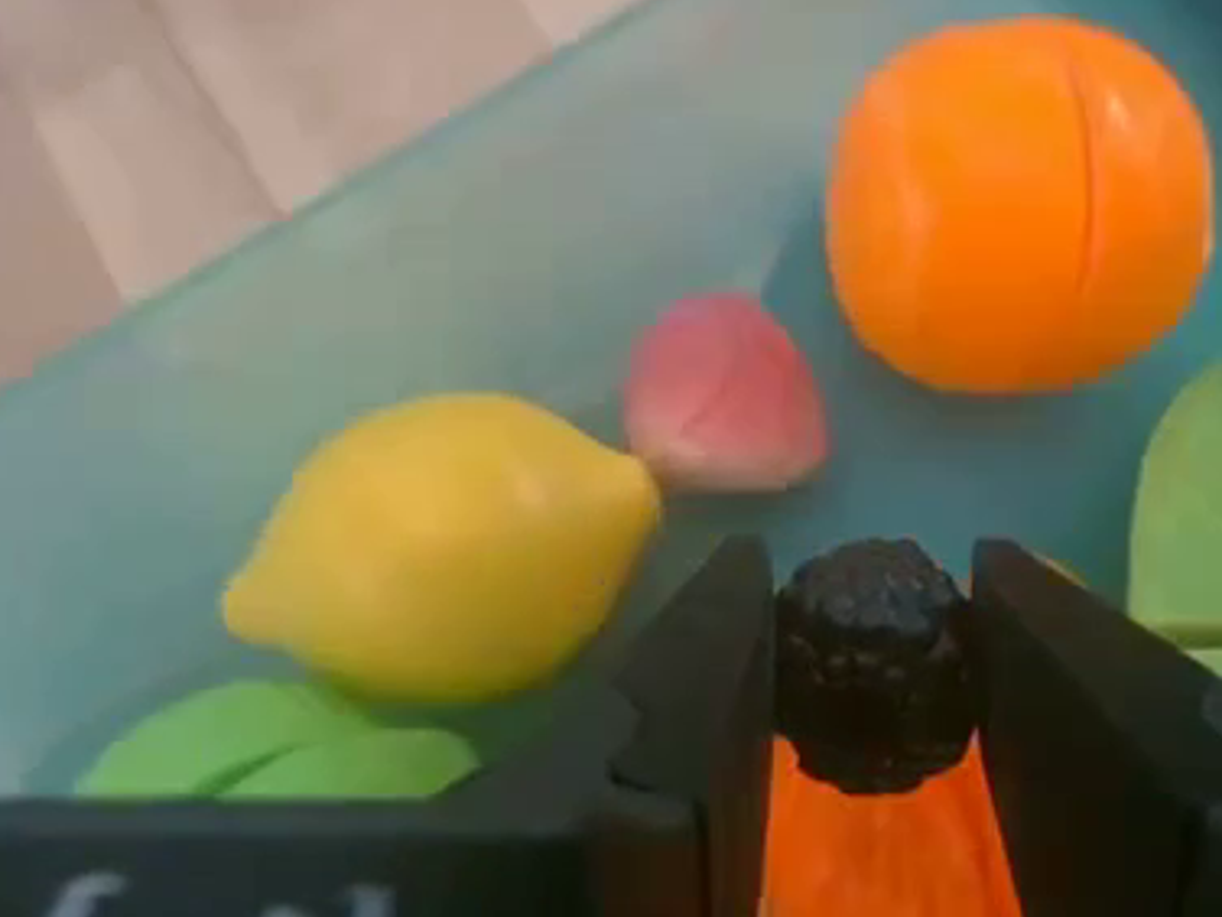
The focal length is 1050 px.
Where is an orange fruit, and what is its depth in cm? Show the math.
Position in the image: (1015, 199)
Opposite edges: (830, 204), (1210, 204)
Span in pixels = 1210 − 830 = 380 px
Physical span ≈ 5.1 cm
Depth = focal length × physical span / span in pixels = 1050 × 5.1 / 380 = 14.1 cm
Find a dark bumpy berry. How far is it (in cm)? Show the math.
Position in the image: (872, 658)
Opposite edges: (875, 541), (875, 791)
Span in pixels = 791 − 541 = 250 px
Physical span ≈ 2.3 cm
Depth = focal length × physical span / span in pixels = 1050 × 2.3 / 250 = 9.7 cm
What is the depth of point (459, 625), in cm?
13.4
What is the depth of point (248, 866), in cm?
3.3
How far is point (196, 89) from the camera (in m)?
0.21
